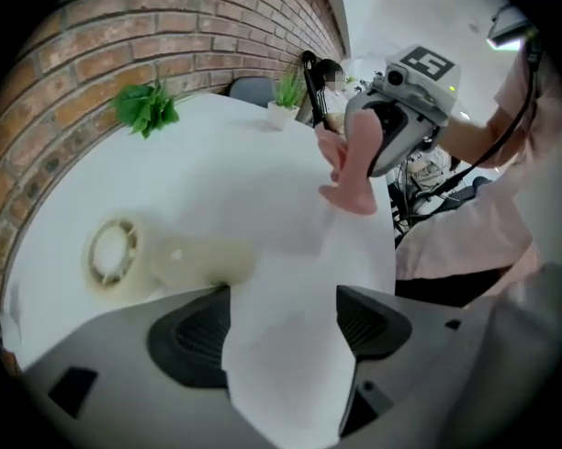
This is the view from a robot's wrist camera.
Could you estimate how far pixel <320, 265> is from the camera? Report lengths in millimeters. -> 141 mm
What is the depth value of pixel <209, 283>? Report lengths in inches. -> 4.2 in
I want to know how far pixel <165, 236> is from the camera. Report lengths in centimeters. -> 11.3 cm
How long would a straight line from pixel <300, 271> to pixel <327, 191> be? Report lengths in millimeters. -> 83 mm
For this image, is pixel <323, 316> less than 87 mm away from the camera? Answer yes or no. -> No
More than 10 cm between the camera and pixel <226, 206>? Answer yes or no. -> Yes
